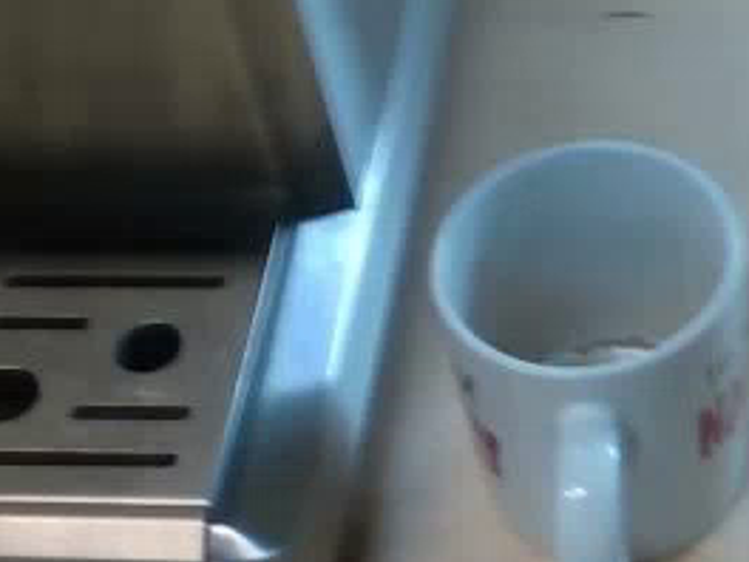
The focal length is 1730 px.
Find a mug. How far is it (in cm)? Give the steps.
Location: (588, 276)
Edge pixels: (554, 149), (672, 558)
Apparent size = sqrt((672 - 554)^2 + (558 - 149)^2) = 426 px
Real size ≈ 12.2 cm
Distance from the camera = focal length * real size / apparent size = 1730 * 12.2 / 426 = 49.5 cm
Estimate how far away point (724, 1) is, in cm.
64.0
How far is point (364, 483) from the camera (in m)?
0.534
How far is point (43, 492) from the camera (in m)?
0.469
